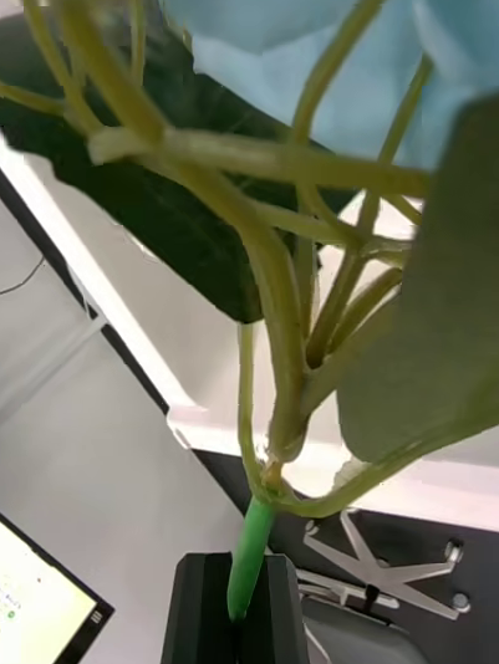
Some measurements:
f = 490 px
Input: Say the depth of the lit monitor. Measure in feet.
Output: 3.5 feet
Input: The spot at x=83, y=440 or the spot at x=194, y=473: which one is farther away from the camera?
Output: the spot at x=194, y=473
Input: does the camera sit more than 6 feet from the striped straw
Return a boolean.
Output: not in this picture
Input: Please report the distance between the lens and the spot at x=325, y=575. Measure in feet.
Output: 8.1 feet
